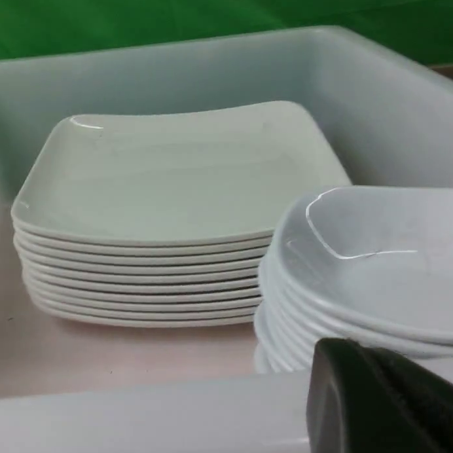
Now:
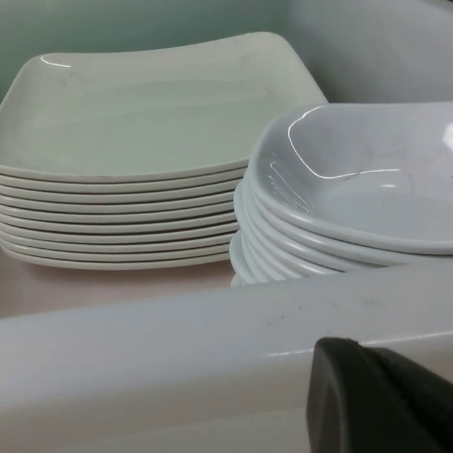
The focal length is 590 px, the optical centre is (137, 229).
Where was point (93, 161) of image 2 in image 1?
[121, 221]
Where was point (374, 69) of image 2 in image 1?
[391, 141]
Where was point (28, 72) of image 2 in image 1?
[60, 132]
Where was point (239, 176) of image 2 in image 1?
[264, 245]
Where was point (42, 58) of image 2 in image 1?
[73, 119]
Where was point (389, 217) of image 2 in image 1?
[406, 299]
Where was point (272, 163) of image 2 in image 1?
[294, 241]
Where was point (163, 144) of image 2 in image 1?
[188, 207]
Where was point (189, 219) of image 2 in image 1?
[213, 283]
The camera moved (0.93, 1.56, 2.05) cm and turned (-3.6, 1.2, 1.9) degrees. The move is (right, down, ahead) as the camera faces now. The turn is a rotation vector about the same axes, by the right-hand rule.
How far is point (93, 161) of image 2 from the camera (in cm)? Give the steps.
In image 1: (121, 221)
Lens distortion: small
With the camera's turn undone = (121, 221) rotated by (3.6, -1.2, -1.9) degrees = (108, 185)
Disparity in y = 185 - 161 = 24 px
Pixels from centre = 185 - 229 = -44 px
Depth = (focal length * move down - pixels from centre * move ahead) / disparity = (590 * 1.56 - (-44) * 2.05) / 24 = (920.4 - (-90.2)) / 24 = 1010.6 / 24 = 42.1 cm
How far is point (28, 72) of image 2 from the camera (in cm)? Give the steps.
In image 1: (60, 132)
Lens distortion: small
With the camera's turn undone = (60, 132) rotated by (3.6, -1.2, -1.9) degrees = (43, 96)
Disparity in y = 96 - 72 = 24 px
Pixels from centre = 96 - 229 = -133 px
Depth = (focal length * move down - pixels from centre * move ahead) / disparity = (590 * 1.56 - (-133) * 2.05) / 24 = (920.4 - (-272.65)) / 24 = 1193.05 / 24 = 49.7 cm
